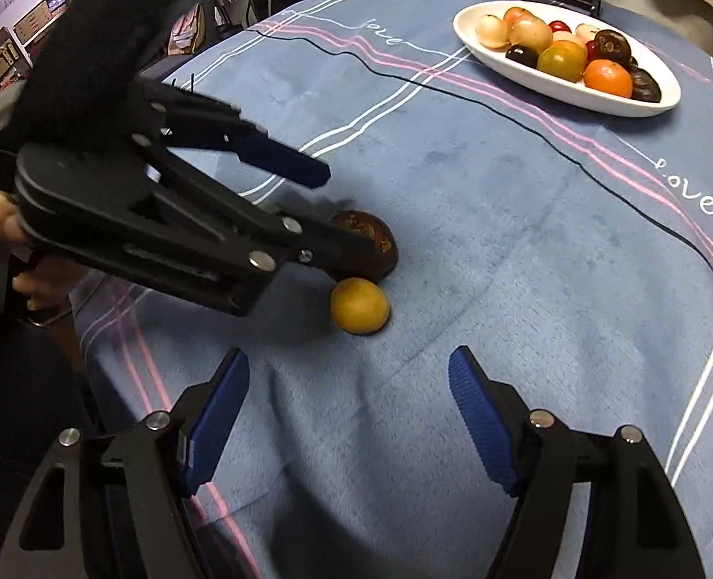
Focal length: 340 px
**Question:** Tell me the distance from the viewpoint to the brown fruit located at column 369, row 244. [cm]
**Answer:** about 14.5 cm

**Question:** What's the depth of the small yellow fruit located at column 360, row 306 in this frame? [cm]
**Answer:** about 15.3 cm

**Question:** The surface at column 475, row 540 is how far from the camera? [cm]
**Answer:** about 11.0 cm

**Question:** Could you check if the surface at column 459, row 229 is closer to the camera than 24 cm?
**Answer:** yes

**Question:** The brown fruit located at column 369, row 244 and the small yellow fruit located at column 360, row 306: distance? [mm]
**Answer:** about 28 mm

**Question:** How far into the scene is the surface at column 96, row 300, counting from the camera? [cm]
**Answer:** about 20.2 cm

